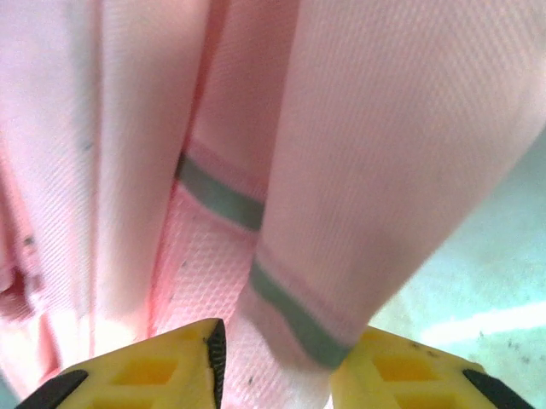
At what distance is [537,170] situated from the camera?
108mm

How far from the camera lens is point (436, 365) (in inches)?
2.79

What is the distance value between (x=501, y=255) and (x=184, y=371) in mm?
118

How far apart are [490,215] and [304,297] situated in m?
0.08

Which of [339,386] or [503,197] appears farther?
[503,197]

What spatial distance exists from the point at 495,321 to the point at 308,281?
3.72 inches

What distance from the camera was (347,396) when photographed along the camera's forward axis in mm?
74

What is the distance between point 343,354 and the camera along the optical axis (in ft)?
0.27

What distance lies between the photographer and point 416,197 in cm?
7.7

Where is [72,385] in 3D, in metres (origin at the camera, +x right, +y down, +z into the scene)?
(-0.038, 0.034, 0.063)

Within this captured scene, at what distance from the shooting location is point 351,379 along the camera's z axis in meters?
0.07

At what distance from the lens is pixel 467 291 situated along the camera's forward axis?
136 mm

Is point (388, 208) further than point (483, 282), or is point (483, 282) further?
point (483, 282)

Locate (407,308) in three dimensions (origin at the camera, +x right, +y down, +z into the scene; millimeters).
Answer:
(63, 47, 156)

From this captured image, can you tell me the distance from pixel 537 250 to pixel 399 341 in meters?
0.07

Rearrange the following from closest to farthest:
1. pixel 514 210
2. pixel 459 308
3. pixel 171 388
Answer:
pixel 171 388, pixel 514 210, pixel 459 308

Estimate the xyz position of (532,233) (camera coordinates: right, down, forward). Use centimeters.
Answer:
(9.0, 0.9, 11.5)

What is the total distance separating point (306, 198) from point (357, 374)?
42mm

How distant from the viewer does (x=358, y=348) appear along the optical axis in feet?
0.27

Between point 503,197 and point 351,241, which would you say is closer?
point 351,241

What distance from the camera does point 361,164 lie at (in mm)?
77

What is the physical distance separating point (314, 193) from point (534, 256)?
91 mm

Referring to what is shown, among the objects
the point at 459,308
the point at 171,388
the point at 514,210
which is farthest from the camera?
the point at 459,308
